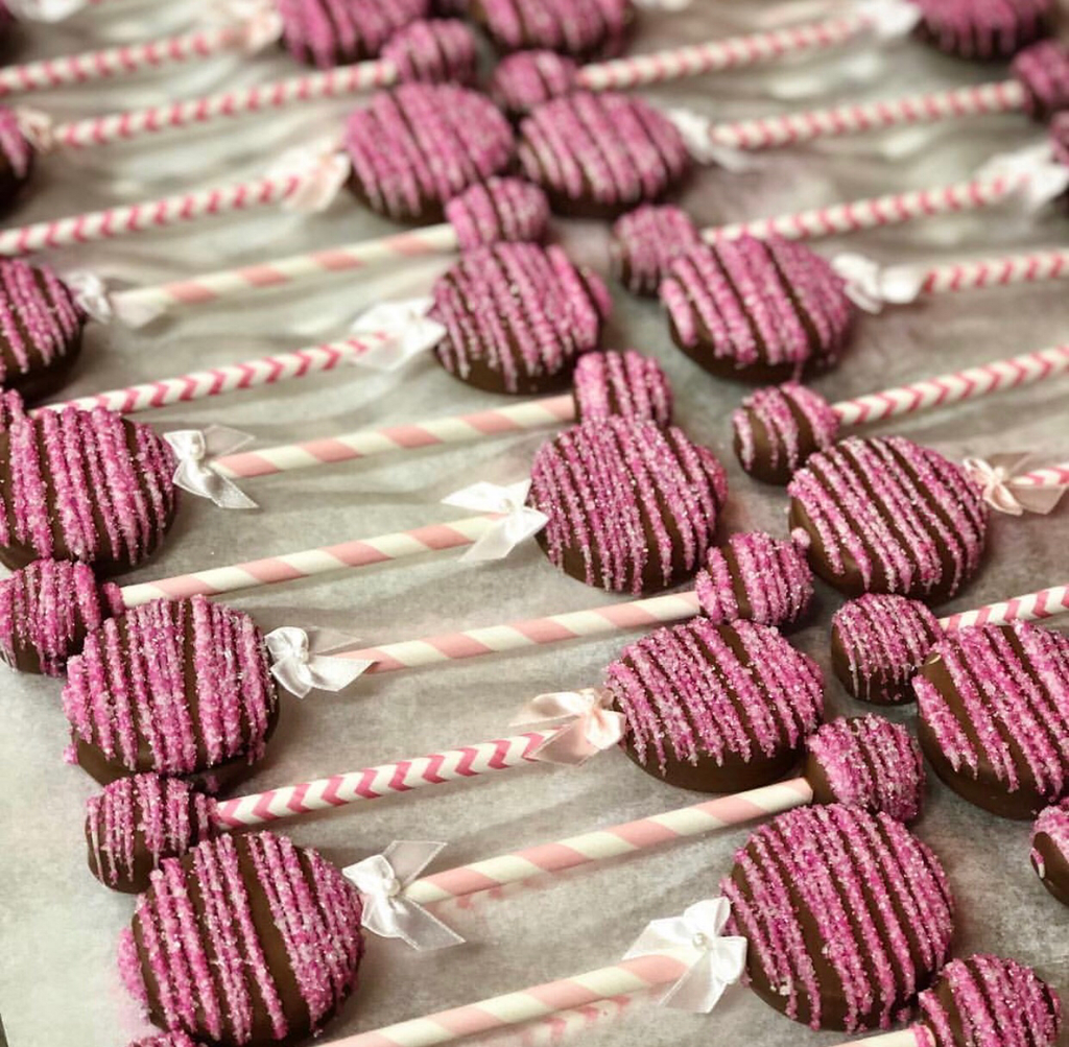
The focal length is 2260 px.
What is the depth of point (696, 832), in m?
0.525
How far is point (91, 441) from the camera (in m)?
0.561
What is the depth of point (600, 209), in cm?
65.1
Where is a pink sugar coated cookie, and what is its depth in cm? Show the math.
Pixel: (840, 915)
Endpoints: (761, 828), (913, 999)
Size in pixels = sqrt((913 - 761)^2 + (999 - 828)^2) = 229 px
Actual size: about 5.1 cm
Distance from the camera = focal length * actual size / size in pixels = 2260 * 5.1 / 229 = 50.3 cm
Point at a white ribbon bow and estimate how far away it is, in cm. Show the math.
Pixel: (702, 951)
Endpoints: (688, 908), (708, 1013)
Size in pixels = sqrt((708 - 688)^2 + (1013 - 908)^2) = 107 px
Actual size: about 2.4 cm
Distance from the camera = focal length * actual size / size in pixels = 2260 * 2.4 / 107 = 50.7 cm
